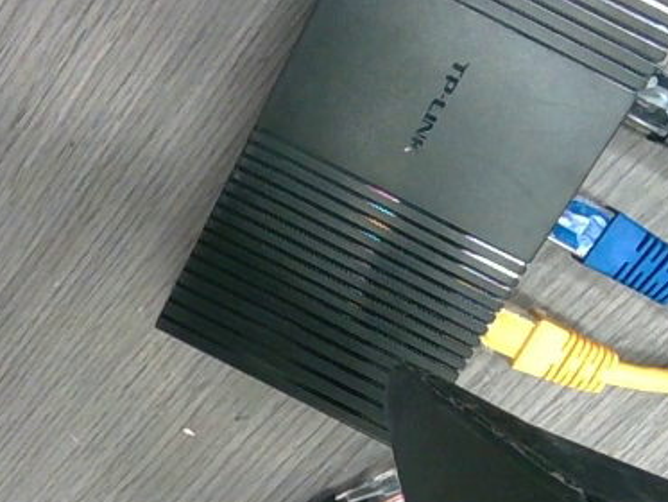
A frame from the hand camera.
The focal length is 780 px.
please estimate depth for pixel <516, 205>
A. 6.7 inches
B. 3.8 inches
A. 6.7 inches

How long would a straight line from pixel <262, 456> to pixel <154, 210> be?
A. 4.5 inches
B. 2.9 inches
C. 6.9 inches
B. 2.9 inches

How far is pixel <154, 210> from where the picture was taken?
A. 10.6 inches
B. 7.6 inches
B. 7.6 inches

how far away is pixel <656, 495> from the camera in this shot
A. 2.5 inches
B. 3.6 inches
B. 3.6 inches

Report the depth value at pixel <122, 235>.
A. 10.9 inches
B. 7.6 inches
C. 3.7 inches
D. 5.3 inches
B. 7.6 inches

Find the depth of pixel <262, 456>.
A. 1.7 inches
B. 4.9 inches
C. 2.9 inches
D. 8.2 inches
D. 8.2 inches

